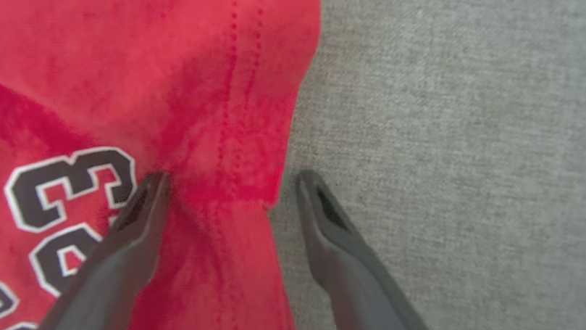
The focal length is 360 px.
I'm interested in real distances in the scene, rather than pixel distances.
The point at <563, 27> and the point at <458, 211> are 2 in apart.
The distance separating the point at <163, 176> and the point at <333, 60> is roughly 2 in.
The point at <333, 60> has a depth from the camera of 4 in.
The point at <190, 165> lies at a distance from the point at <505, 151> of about 3 in.
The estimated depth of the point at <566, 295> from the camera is 4 in.
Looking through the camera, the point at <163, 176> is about 4 in away.
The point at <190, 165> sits 4 in from the camera.
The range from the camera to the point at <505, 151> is 4 in.
